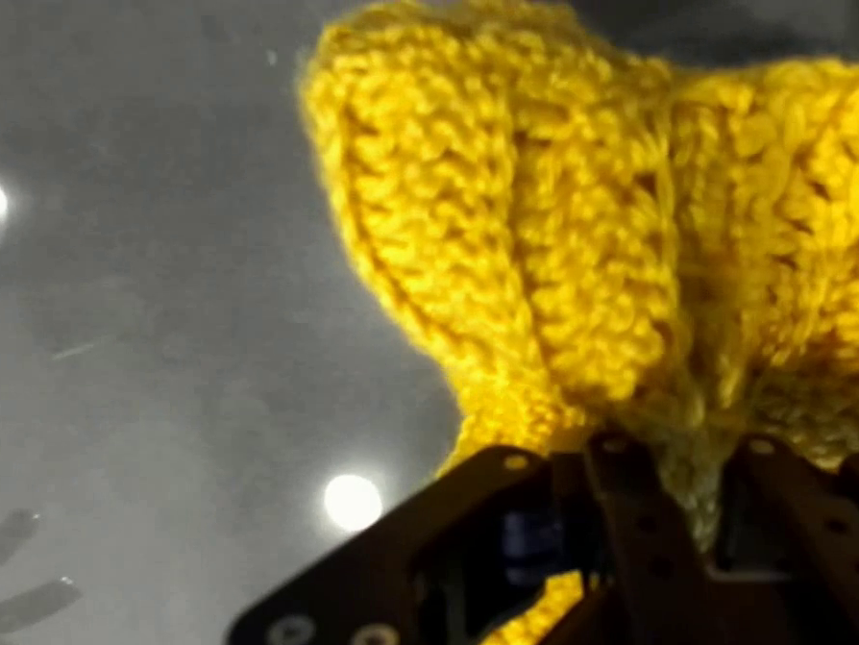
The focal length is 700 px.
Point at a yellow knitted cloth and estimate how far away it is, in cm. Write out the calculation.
Location: (581, 211)
Endpoints: (711, 69), (711, 548)
Apparent size = 548 - 69 = 479 px
Real size ≈ 9.1 cm
Depth = focal length · real size / apparent size = 700 · 9.1 / 479 = 13.3 cm
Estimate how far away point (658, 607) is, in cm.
8.0
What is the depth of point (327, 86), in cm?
12.8
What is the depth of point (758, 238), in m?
0.14
